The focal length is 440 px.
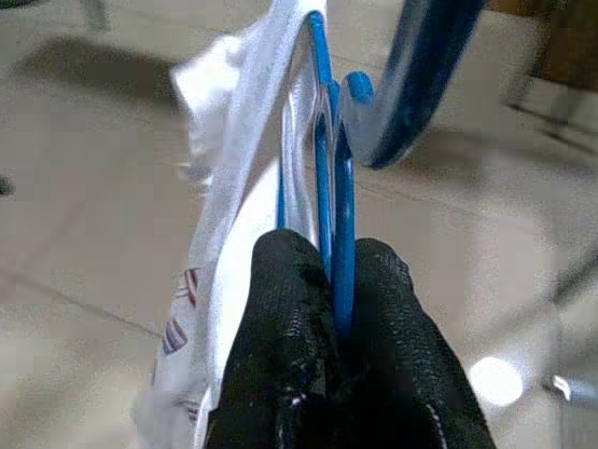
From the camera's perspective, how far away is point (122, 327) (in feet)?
2.646

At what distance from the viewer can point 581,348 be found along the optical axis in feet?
2.645

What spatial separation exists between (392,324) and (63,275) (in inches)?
36.66

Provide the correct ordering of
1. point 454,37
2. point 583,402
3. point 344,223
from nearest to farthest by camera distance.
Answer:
point 454,37 → point 344,223 → point 583,402

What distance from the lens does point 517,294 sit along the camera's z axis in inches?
33.76

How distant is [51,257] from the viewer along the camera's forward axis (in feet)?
2.869

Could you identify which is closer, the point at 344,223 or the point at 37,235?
the point at 344,223

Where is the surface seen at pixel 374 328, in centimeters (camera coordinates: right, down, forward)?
(1.1, 1.5, 6.4)

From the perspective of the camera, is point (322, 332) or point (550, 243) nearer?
point (322, 332)

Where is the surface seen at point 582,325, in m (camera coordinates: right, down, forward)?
(0.537, 0.191, 0.828)

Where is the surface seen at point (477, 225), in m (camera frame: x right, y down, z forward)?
(0.385, 0.001, 0.935)

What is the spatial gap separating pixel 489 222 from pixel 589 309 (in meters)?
0.244

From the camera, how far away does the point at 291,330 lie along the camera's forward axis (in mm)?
61

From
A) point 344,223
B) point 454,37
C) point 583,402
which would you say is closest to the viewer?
point 454,37

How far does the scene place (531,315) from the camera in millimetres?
836

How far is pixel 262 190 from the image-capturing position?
180 millimetres

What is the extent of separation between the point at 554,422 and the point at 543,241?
1.173ft

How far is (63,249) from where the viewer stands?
88.3 centimetres

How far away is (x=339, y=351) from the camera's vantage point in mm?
65

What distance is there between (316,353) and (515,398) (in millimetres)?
841

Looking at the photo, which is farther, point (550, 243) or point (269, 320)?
point (550, 243)

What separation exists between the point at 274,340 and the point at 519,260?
95.2cm
